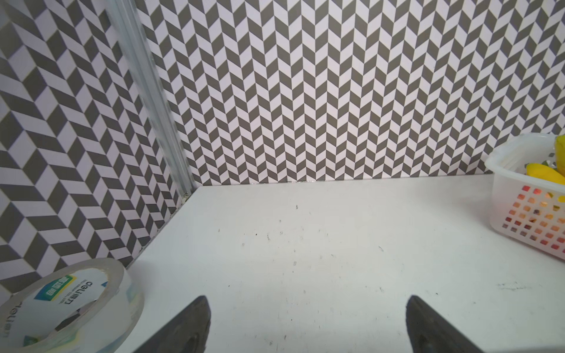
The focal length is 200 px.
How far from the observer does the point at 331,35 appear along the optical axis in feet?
1.279

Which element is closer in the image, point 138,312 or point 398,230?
point 138,312

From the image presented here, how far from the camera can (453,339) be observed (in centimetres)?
6.6

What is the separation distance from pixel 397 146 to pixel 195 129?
19.54 inches

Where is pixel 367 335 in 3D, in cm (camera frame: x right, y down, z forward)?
(6.7, 14.1, 21.0)

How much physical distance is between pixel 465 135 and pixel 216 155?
2.025ft

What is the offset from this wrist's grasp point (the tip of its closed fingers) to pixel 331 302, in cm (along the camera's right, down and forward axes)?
(3.3, 7.4, 14.7)

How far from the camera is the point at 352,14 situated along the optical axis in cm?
37.5

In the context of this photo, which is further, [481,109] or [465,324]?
[481,109]

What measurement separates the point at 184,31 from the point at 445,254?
596 mm

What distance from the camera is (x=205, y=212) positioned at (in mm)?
405

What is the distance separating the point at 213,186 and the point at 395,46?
0.495 metres

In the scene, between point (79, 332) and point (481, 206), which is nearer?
point (79, 332)

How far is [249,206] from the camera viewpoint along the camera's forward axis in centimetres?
41.7

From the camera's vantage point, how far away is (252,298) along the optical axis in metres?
0.248

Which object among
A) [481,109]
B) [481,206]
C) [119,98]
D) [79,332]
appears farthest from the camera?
[481,109]

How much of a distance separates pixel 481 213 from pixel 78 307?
0.626 metres

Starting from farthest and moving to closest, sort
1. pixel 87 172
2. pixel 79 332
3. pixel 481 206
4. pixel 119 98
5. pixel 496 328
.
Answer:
1. pixel 481 206
2. pixel 119 98
3. pixel 87 172
4. pixel 496 328
5. pixel 79 332

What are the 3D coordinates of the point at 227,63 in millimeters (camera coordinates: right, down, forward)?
(-159, -252, 414)

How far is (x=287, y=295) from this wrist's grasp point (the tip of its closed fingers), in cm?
17.2

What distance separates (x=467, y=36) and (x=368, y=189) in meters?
0.337

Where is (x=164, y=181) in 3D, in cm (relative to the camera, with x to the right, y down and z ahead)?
(-32.4, -2.2, 45.7)

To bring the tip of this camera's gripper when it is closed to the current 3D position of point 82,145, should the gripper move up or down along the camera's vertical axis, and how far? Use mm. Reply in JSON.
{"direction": "up", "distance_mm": 116}

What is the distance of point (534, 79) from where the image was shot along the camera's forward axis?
1.389ft

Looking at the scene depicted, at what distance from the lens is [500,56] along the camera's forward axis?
0.405m

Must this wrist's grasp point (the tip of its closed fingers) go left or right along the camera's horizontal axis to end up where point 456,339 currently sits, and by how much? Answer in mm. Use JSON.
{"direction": "right", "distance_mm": 52}

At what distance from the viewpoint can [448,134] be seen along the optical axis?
0.481 metres
